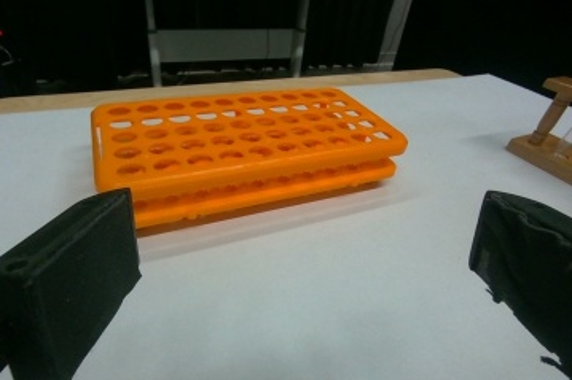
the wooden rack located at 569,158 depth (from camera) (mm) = 369
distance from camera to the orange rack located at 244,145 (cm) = 26.2
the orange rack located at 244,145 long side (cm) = 24.0
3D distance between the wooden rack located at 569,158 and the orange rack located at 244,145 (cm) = 35.8
